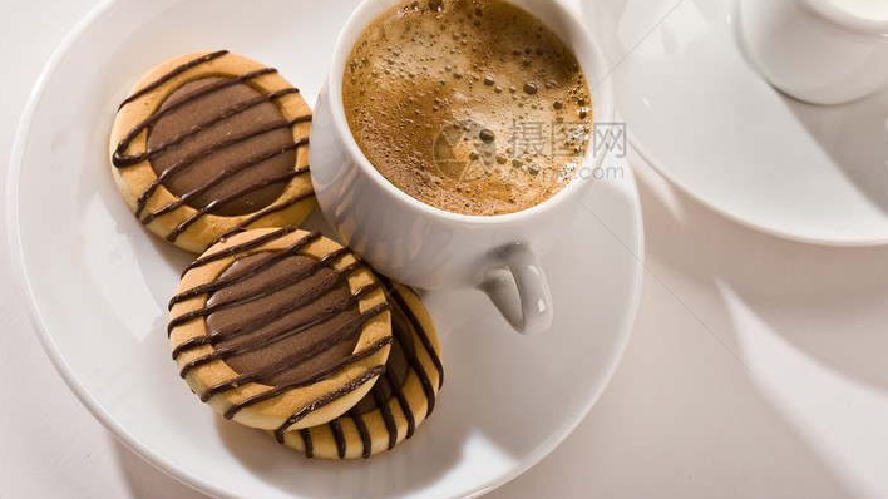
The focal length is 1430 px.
> What's the depth to the ceramic coffee cup @ column 435, row 228?
29.8 centimeters
> In this picture, how far from the camera is the chocolate striped cookie @ column 281, row 327?
31.1 centimeters
> I want to know how far the coffee cup handle @ column 519, row 288 is from the surface at column 126, row 139.
9.6 centimeters
> Quick one: the coffee cup handle @ column 519, row 288 or the surface at column 878, row 292, which is farther out from the camera?
the surface at column 878, row 292
> Estimate the distance between the camera and the surface at column 126, row 139.
32.1 centimeters
